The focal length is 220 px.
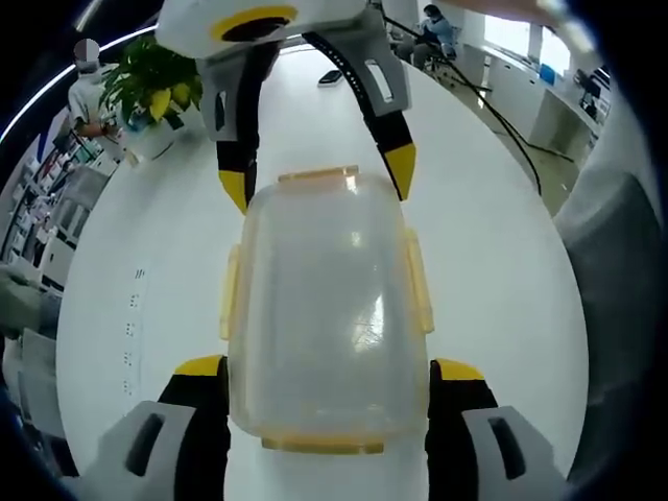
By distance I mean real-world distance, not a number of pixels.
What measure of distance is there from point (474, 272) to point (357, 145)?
222 millimetres

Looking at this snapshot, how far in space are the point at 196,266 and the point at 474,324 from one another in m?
0.294

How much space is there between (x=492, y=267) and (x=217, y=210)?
1.079 feet

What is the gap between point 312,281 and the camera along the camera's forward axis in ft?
0.532

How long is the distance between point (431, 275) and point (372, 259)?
64 millimetres

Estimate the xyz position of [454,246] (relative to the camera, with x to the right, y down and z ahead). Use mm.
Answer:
(122, -11, 192)

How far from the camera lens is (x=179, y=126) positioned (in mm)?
418

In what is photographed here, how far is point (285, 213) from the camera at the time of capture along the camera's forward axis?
170mm

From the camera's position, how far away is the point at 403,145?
0.114 meters

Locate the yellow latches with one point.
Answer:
(418, 282)

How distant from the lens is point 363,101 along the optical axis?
0.322ft

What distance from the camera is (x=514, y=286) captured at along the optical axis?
163mm

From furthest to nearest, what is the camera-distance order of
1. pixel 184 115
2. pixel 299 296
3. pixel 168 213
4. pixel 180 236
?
1. pixel 184 115
2. pixel 168 213
3. pixel 180 236
4. pixel 299 296

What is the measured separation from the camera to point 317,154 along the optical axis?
10.97 inches

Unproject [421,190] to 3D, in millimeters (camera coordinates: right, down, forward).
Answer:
(104, -77, 228)

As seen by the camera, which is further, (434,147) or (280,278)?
(434,147)

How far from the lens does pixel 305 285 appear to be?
0.529 ft

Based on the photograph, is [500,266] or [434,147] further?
[434,147]

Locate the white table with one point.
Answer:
(157, 261)
